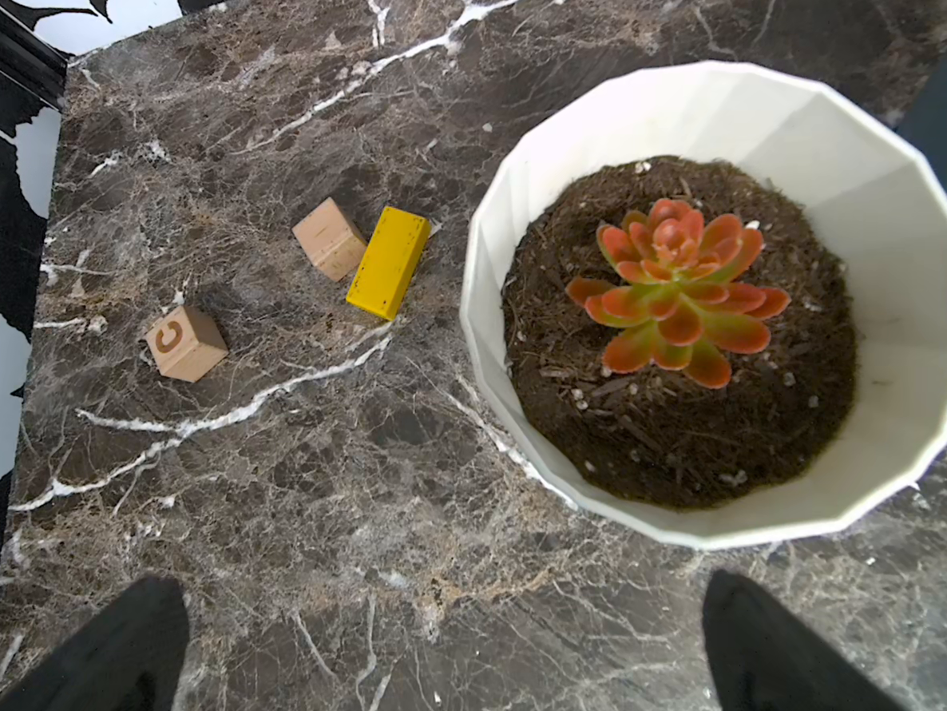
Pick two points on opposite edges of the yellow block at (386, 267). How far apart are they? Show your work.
Actual size ≈ 5.9 cm
Opposite edges: (368, 311), (409, 213)
Size in the image = √((409 - 368)² + (311 - 213)²) = 106 px
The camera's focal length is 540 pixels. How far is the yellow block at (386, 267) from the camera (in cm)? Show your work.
Distance = focal length · actual size / size in the image = 540 · 5.9 / 106 = 30.1 cm
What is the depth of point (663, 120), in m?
0.194
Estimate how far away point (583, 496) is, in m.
0.149
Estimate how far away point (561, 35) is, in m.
0.338
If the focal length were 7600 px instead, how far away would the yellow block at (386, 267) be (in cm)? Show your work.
Distance = focal length · actual size / size in the image = 7600 · 5.9 / 106 = 423.0 cm
